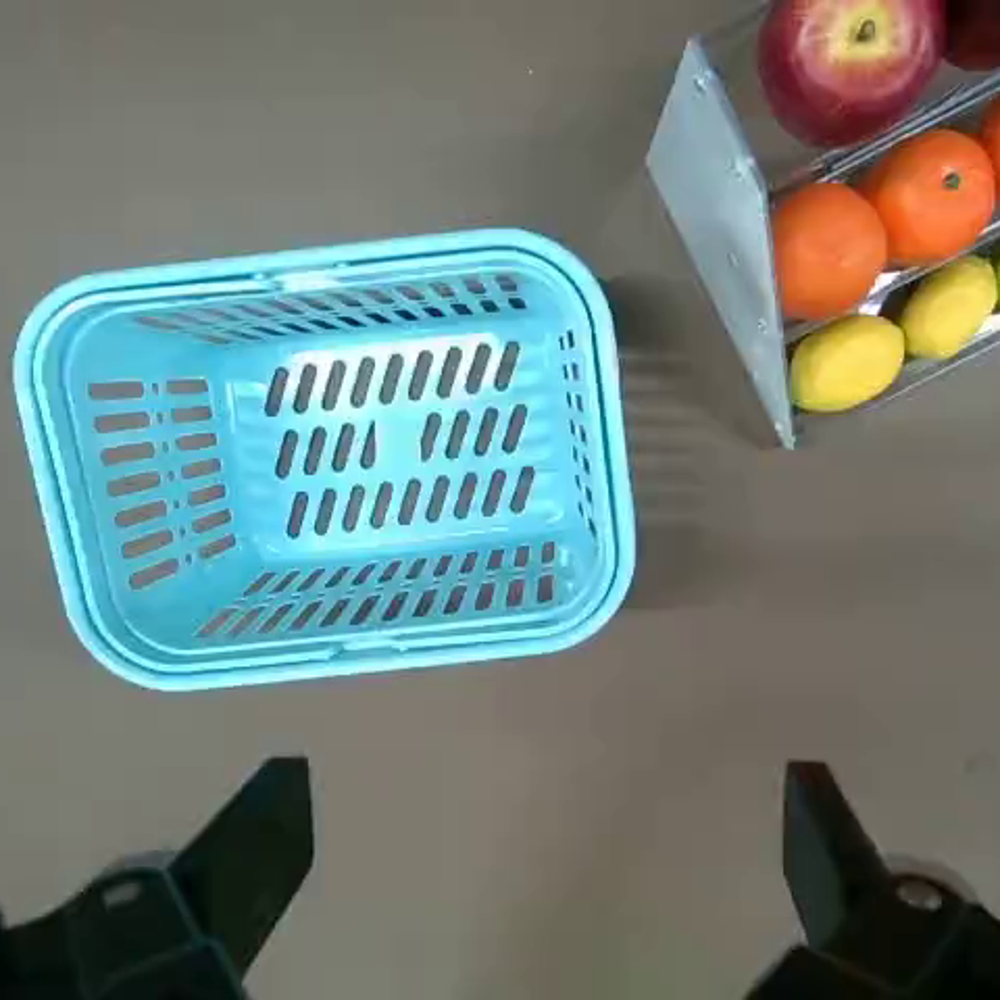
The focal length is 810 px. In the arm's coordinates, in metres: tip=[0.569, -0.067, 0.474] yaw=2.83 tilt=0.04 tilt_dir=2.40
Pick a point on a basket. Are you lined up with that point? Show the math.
Basket: pixel (332, 663)
Where the gripper would land: (572, 492)
Offset right in the image: about -0.135 m
Offset up in the image: about -0.077 m
Image right, in the arm's axes = (cos(yaw), sin(yaw)) = (cos(2.83), sin(2.83)) = (-0.952, 0.307)
Image up, in the arm's axes = (-sin(yaw), cos(yaw)) = (-0.307, -0.952)
Move = offset right * image right + offset up * image up = -0.135 * (-0.952, 0.307) + (-0.077) * (-0.307, -0.952) = (0.152, 0.032) m
Goal = tip + move = (0.569, -0.067) + (0.152, 0.032) = (0.721, -0.035) m
Distance to move = sqrt(0.152^2 + 0.032^2) = 0.155 m
Lined up (within 0.02 m)? 0.155 >= 0.02, so no
